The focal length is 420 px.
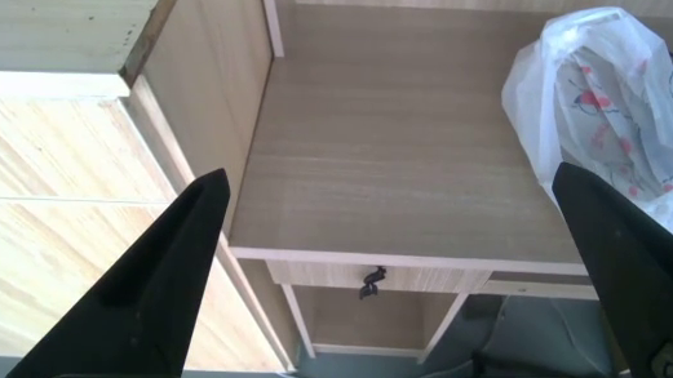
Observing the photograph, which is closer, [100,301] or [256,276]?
[100,301]

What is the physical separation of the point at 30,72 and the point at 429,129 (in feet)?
1.398

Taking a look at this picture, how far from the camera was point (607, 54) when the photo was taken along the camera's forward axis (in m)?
0.568

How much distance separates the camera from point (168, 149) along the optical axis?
335 mm

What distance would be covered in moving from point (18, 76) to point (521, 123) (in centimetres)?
47.1

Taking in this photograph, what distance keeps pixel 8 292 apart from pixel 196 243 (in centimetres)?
65.8

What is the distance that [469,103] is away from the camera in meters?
0.589

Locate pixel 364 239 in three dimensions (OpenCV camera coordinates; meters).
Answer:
(0.030, 0.055, 0.468)

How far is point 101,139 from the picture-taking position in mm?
307

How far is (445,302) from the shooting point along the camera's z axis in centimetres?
72.8

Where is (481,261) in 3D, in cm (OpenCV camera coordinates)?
(15.3, 7.7, 45.3)

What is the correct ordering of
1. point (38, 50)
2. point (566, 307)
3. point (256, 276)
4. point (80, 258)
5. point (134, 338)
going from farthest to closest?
1. point (566, 307)
2. point (256, 276)
3. point (80, 258)
4. point (38, 50)
5. point (134, 338)

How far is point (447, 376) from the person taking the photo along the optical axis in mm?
1014

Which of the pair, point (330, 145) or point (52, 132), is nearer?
point (52, 132)

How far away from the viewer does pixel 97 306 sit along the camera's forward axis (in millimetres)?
81

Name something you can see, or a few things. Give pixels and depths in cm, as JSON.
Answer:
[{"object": "bag", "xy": [615, 101], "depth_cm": 56.8}]

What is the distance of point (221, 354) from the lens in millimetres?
843

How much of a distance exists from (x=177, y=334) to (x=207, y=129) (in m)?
0.324
